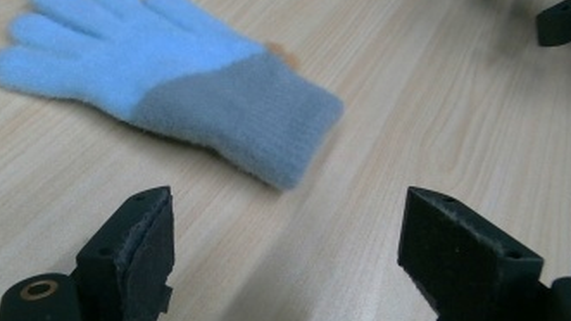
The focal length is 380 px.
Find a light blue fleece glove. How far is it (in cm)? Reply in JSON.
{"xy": [116, 50], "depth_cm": 14.9}
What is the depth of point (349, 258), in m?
0.142
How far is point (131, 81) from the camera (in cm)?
14.1
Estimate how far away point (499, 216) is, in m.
0.172
